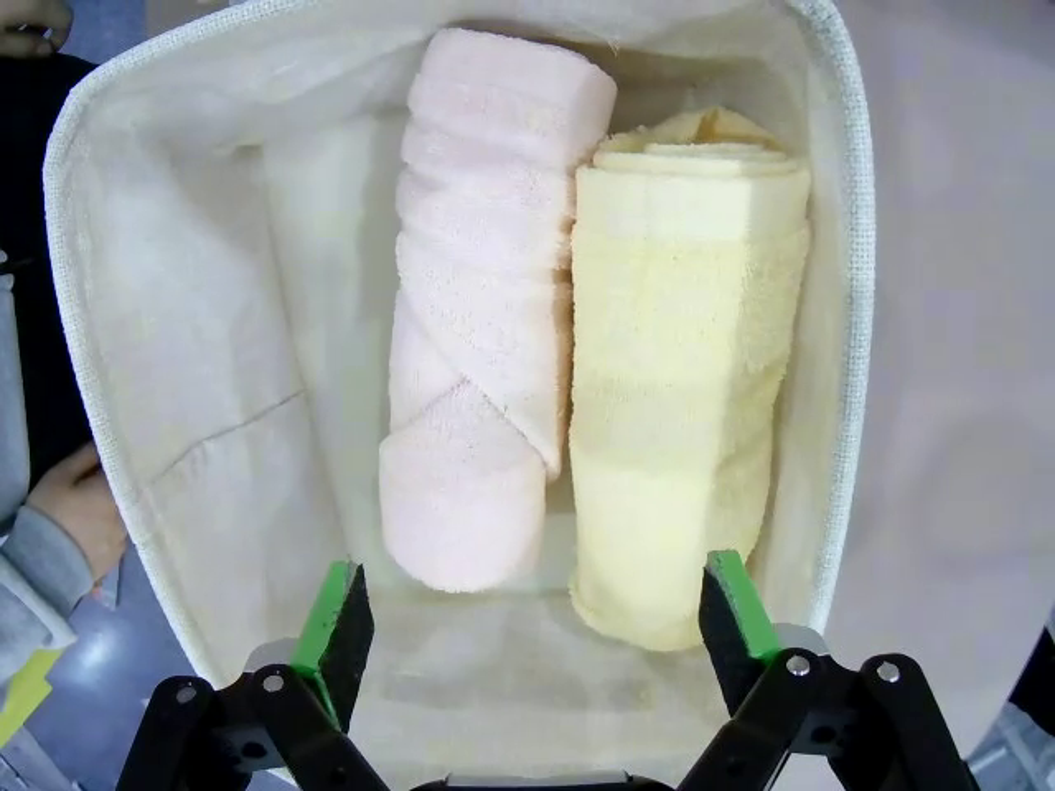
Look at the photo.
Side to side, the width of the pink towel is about 6.2 cm.
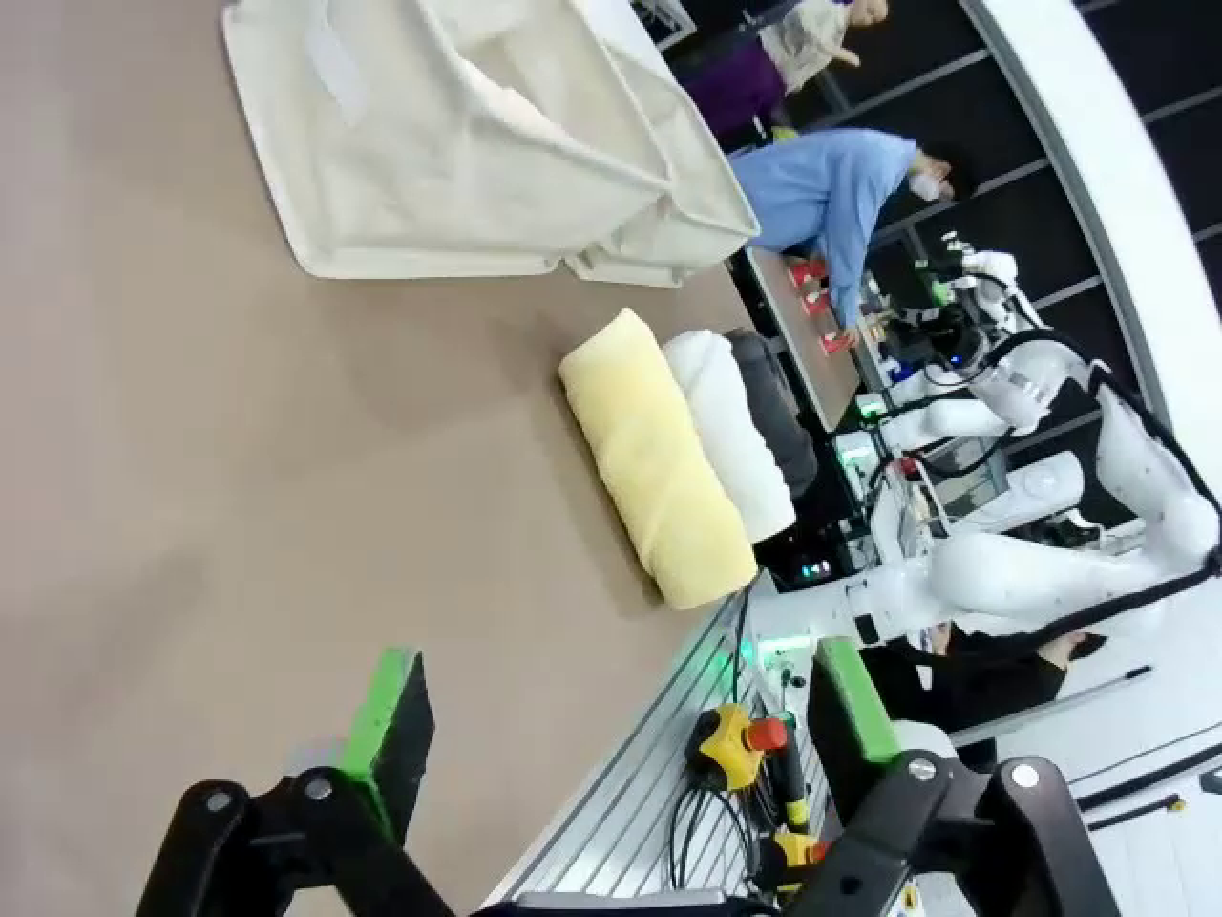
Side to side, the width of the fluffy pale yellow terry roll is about 7.6 cm.
